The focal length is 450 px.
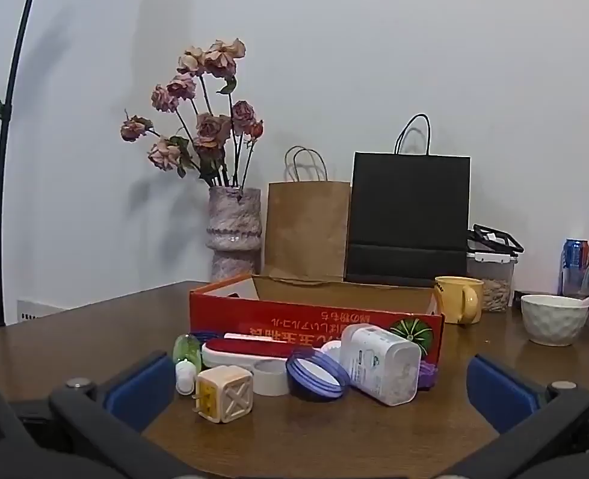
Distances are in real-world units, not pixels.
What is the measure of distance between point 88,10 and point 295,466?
1580 millimetres

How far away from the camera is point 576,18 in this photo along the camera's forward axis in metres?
0.88

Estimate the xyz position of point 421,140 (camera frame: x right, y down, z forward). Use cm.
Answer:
(29.7, -23.5, 101.2)

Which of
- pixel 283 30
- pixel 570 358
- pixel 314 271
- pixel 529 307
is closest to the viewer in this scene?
pixel 570 358

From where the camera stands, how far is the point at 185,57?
93.9cm

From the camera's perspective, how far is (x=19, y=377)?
41.2cm

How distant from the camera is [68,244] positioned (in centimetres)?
133.8

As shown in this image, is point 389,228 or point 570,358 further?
point 389,228

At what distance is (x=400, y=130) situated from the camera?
1026 millimetres

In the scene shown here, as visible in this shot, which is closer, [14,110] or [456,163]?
[456,163]

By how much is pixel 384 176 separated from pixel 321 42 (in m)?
0.41

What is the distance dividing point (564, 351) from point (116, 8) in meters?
1.55

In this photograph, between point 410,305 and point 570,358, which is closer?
point 570,358

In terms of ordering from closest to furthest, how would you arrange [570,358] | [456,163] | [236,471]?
[236,471] → [570,358] → [456,163]

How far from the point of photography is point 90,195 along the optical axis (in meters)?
1.30

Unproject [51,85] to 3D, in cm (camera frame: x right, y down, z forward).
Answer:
(-87.0, -54.9, 135.9)

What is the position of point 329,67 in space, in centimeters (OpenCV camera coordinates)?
(8.4, -43.4, 107.2)

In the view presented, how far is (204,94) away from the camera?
3.821 ft

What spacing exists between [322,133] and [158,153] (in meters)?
0.40

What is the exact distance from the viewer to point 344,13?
1.06 metres

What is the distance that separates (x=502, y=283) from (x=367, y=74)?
23.20 inches

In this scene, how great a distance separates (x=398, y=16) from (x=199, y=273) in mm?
855

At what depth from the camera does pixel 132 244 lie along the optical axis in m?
1.26
